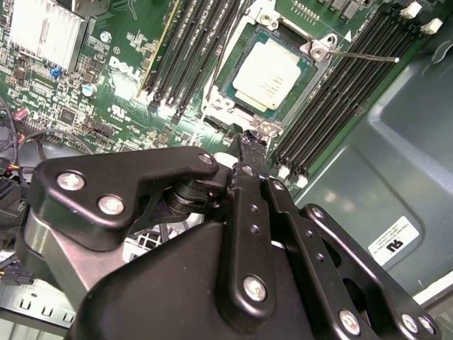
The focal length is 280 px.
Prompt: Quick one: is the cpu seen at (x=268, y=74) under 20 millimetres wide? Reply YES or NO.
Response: NO

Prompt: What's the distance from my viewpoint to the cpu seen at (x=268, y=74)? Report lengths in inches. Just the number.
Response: 8.5

